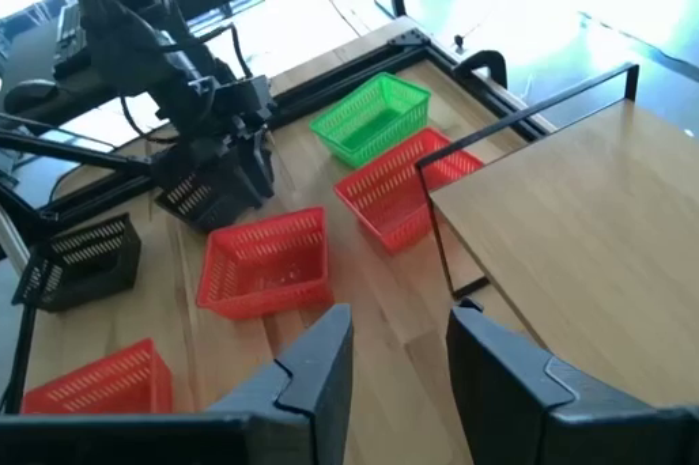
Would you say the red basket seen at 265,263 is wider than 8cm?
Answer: yep
